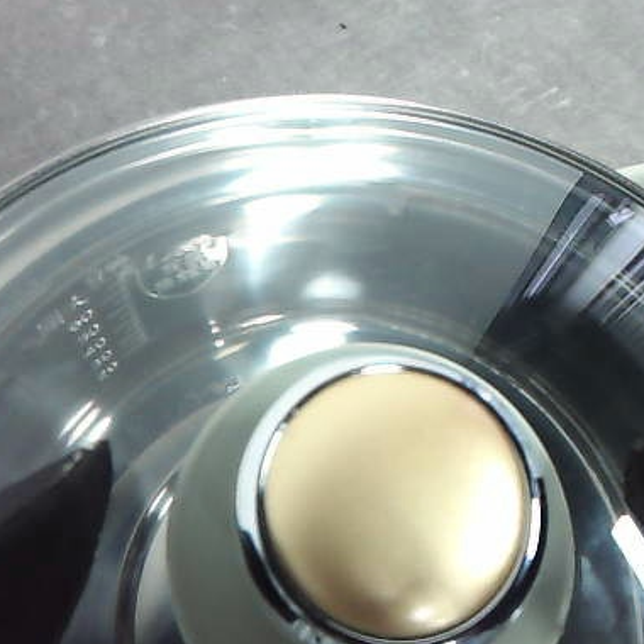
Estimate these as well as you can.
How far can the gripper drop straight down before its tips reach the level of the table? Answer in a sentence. The fingertips are 178 millimeters off the table.
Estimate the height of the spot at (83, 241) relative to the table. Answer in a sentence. Relative to the table, the height of the spot at (83, 241) is 133 millimeters.
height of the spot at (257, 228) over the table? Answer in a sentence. Measured up from the table, the spot at (257, 228) is at 121 millimeters.
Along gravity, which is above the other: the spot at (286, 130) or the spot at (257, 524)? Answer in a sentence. The one that's higher is the spot at (257, 524).
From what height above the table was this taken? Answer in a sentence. The lens's height over the table is 309 millimeters.
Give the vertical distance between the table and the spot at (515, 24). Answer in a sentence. Relative to the table, the height of the spot at (515, 24) is 0 millimeters.
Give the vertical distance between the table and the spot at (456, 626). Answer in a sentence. Relative to the table, the height of the spot at (456, 626) is 195 millimeters.
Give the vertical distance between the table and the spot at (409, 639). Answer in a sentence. Measured up from the table, the spot at (409, 639) is at 194 millimeters.
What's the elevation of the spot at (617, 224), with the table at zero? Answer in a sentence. Relative to the table, the height of the spot at (617, 224) is 135 millimeters.
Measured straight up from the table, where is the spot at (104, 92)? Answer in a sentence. Measured up from the table, the spot at (104, 92) is at 0 millimeters.
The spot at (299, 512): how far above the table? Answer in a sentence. Relative to the table, the height of the spot at (299, 512) is 192 millimeters.
